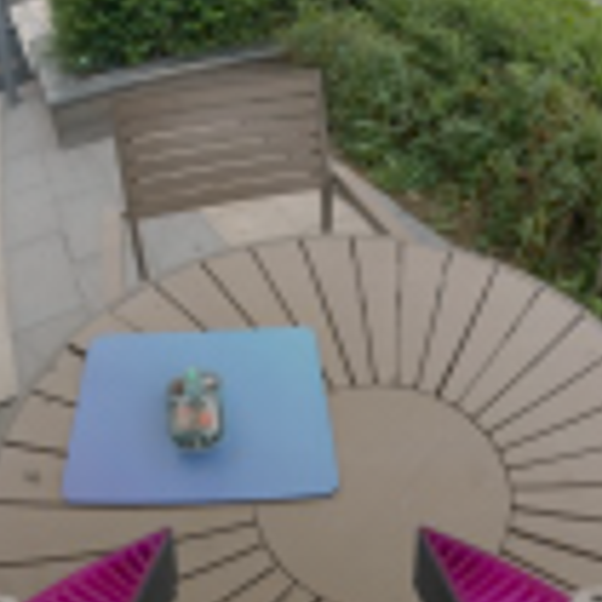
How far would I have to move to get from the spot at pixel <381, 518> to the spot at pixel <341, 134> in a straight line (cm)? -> ~242.3 centimetres
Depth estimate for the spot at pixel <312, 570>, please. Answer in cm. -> ~37.2 centimetres
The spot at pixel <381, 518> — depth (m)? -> ~0.411 metres
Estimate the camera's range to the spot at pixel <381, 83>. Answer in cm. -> ~229.8 centimetres
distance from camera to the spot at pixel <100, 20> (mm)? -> ~2678 millimetres
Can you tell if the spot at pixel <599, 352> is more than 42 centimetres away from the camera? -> Yes
